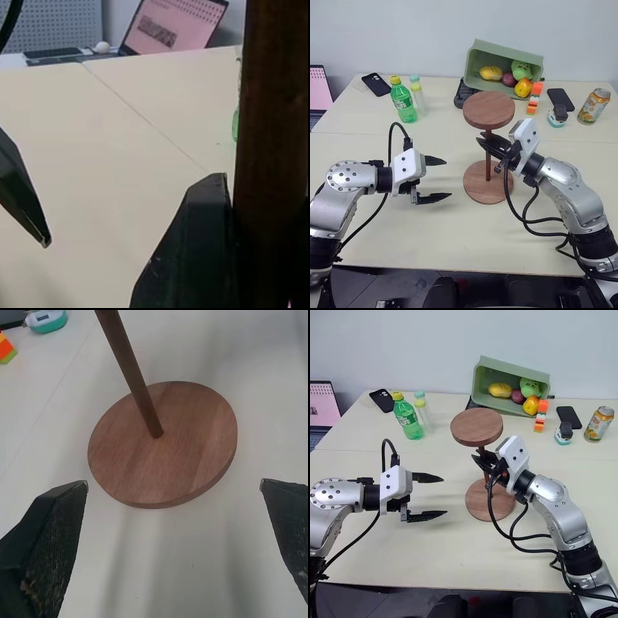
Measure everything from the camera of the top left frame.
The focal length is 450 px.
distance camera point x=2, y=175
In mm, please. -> 165 mm
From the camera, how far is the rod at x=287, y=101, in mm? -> 65 mm
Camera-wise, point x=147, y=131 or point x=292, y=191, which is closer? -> Point x=292, y=191
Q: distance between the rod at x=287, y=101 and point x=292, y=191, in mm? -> 15 mm
